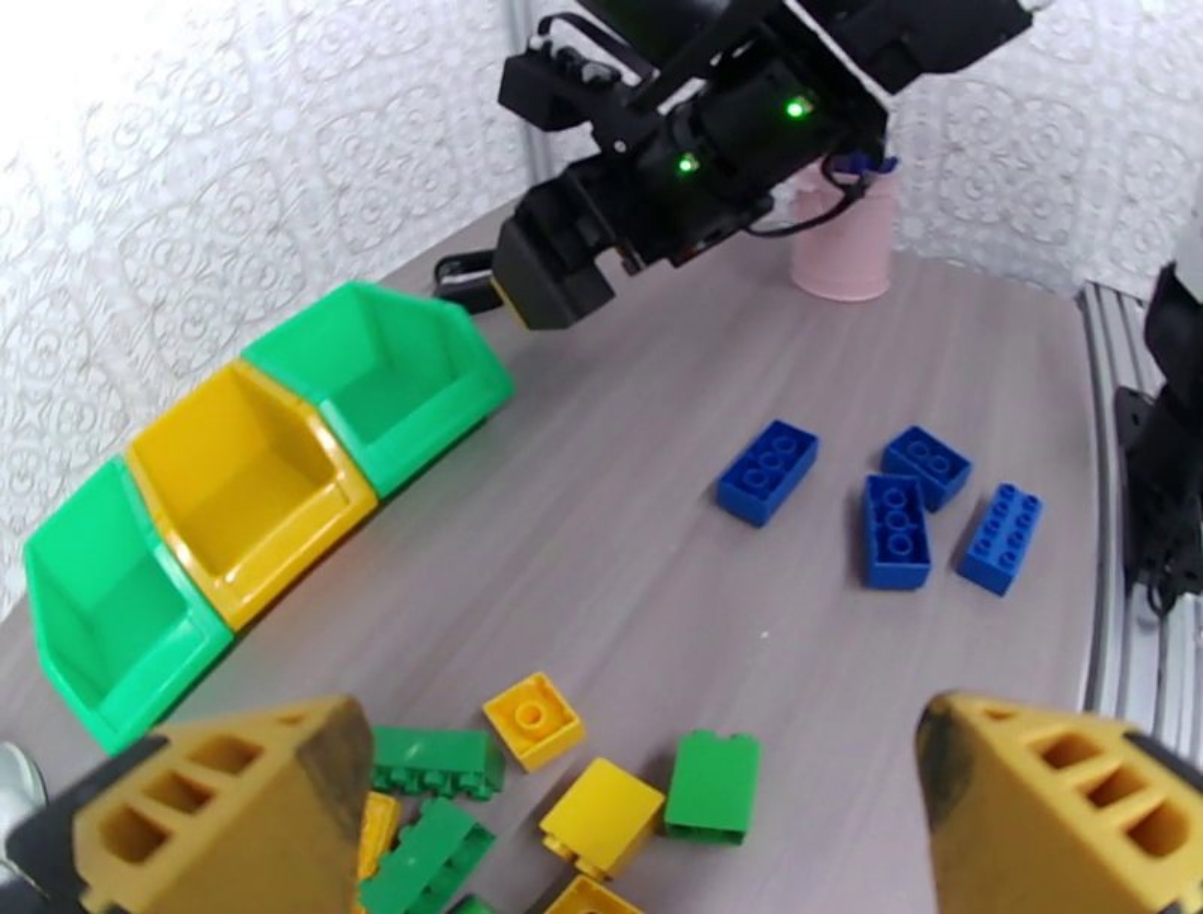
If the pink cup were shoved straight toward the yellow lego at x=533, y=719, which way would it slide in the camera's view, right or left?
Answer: Left
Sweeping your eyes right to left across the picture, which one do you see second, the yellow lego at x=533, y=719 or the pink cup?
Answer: The yellow lego
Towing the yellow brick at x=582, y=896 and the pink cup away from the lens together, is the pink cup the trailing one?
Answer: No
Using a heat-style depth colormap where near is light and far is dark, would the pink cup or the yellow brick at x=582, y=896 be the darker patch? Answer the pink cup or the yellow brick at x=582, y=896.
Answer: The pink cup
